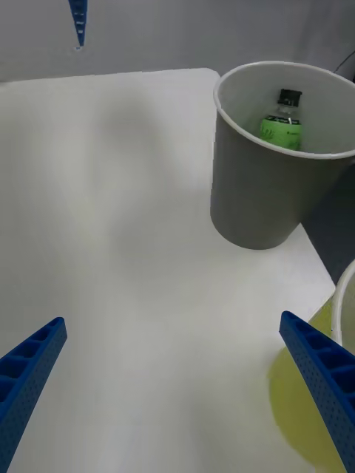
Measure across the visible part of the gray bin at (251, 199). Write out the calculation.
Physical size ≈ 27.9 cm
Edge pixels: (280, 243), (286, 62)
Apparent size = √((286 − 280)² + (243 − 62)²) = 181 px
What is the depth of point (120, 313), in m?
0.437
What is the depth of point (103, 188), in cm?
57.5
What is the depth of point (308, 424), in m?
0.275
